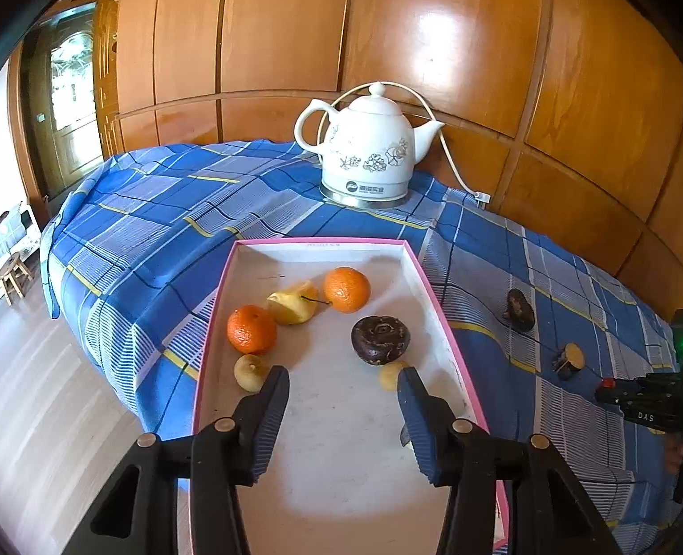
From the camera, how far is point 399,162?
375 millimetres

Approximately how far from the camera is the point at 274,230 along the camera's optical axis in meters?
0.349

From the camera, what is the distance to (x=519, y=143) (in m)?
0.409

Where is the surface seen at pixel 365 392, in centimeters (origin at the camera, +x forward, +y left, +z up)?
(19.0, -1.8, -8.5)

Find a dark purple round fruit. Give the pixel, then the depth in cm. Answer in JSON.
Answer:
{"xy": [381, 340], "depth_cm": 19.8}

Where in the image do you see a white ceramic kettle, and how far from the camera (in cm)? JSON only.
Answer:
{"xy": [367, 155], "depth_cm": 36.3}

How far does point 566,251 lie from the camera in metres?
0.429

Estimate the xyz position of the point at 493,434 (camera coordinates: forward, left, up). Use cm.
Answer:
(16.0, -11.8, -11.7)

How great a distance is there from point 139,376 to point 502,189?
0.649 meters

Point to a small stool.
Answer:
(10,275)

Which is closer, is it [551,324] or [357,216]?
[551,324]

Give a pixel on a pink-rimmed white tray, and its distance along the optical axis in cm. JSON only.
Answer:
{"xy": [448, 339], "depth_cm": 20.2}

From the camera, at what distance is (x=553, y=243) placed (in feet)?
1.442

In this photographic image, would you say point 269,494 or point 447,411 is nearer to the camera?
point 447,411

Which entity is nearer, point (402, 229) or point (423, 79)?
point (402, 229)

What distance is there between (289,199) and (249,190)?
2.76 inches

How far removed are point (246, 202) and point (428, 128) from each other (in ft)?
1.008

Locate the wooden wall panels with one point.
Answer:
(567, 101)

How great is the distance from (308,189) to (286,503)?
436mm

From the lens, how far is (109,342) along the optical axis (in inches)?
7.62

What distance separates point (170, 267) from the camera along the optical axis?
0.278 meters

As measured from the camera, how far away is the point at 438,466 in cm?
5.9
